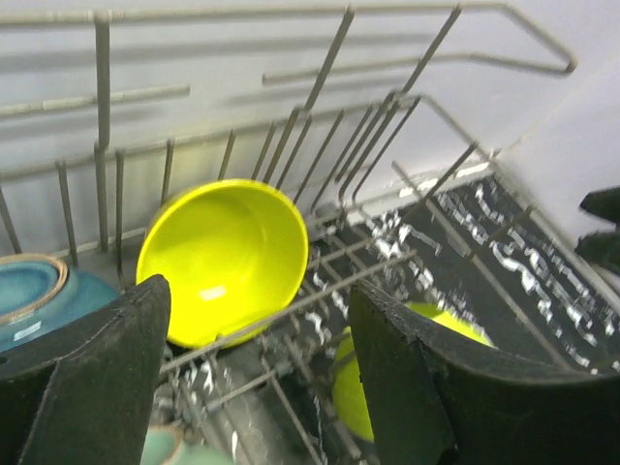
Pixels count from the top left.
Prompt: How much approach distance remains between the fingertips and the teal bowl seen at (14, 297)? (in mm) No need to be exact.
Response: Looks like 18 millimeters.

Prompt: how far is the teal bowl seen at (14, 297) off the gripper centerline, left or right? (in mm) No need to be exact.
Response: Approximately 112 millimeters to the left.

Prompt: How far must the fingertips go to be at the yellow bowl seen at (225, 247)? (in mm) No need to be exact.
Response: Roughly 156 millimeters.

